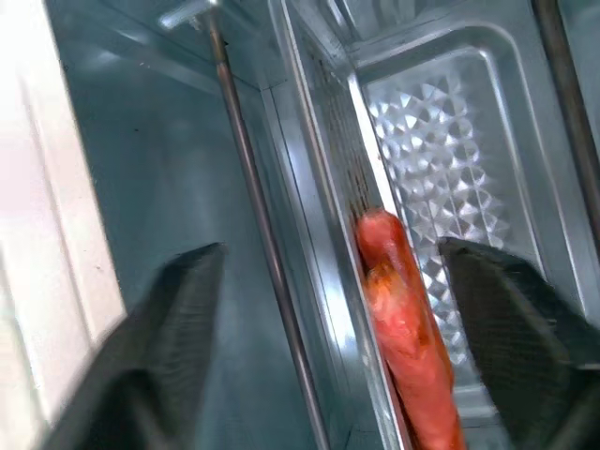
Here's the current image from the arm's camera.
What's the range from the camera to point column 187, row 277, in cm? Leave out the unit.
7.9
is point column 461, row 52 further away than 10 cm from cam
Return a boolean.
true
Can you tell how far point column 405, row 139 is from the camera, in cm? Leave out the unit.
28.2
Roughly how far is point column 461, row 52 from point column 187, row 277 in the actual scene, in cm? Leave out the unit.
26.2
